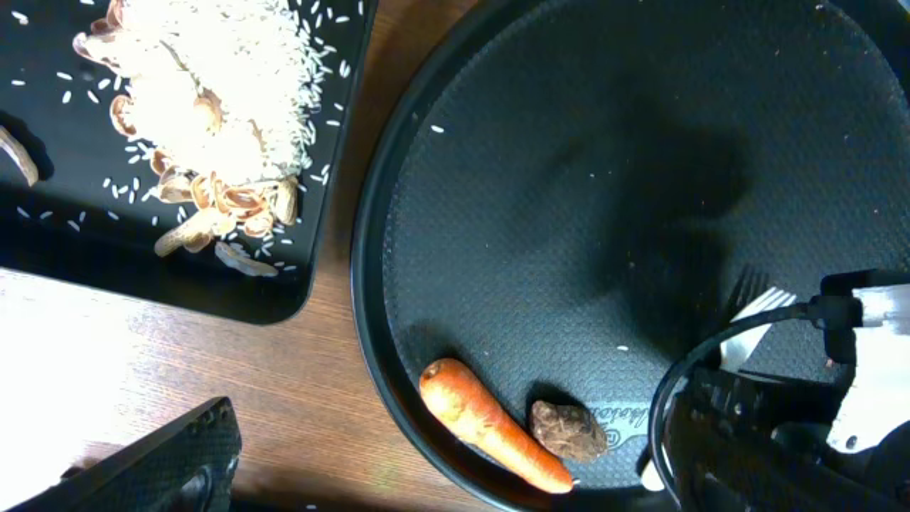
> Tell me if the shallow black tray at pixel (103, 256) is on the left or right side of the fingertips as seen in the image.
left
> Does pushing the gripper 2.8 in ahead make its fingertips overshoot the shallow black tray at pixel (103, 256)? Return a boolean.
false
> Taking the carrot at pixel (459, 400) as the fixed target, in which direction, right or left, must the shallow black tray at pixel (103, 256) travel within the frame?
right
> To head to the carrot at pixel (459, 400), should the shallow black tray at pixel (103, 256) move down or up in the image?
down
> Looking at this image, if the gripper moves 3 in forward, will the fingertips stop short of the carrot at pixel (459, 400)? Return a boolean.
true
